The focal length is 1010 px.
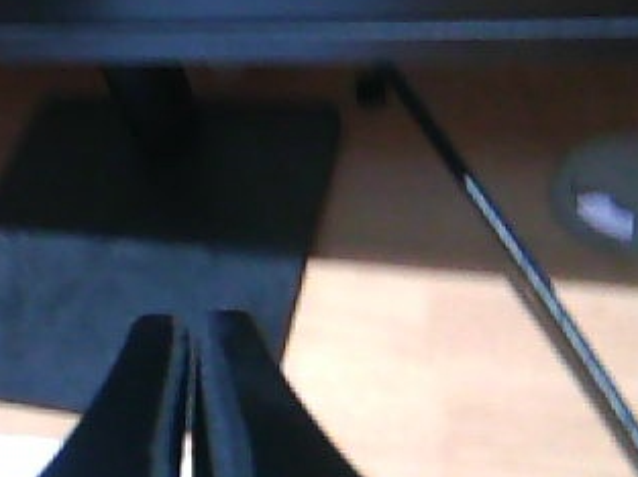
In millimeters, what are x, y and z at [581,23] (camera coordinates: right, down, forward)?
(71, -59, 282)

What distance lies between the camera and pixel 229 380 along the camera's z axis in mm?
97

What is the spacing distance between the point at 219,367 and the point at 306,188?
1.245 ft

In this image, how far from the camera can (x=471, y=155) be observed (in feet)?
1.60

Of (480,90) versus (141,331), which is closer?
(141,331)

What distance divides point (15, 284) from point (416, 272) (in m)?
0.18

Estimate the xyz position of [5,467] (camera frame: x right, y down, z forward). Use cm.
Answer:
(-12.3, 9.1, 39.9)

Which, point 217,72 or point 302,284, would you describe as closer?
point 302,284

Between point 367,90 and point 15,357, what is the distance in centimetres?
21.9

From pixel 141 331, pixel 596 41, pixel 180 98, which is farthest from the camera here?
pixel 180 98

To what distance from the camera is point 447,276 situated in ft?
1.46

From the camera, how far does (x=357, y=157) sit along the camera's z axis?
0.50 metres

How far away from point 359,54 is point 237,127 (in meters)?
0.21

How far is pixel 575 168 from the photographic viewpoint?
0.47 m

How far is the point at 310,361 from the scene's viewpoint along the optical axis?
0.43 metres

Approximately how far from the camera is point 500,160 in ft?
1.58

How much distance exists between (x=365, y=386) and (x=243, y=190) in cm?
11.8

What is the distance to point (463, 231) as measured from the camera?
0.46 metres

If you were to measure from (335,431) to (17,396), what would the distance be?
136mm

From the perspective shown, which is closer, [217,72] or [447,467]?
[447,467]

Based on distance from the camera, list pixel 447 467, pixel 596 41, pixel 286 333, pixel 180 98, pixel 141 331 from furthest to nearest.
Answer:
pixel 180 98 > pixel 286 333 > pixel 447 467 > pixel 596 41 > pixel 141 331

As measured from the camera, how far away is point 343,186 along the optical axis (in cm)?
48.6

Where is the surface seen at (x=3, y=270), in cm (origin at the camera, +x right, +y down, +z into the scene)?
(-15.1, 1.6, 47.6)
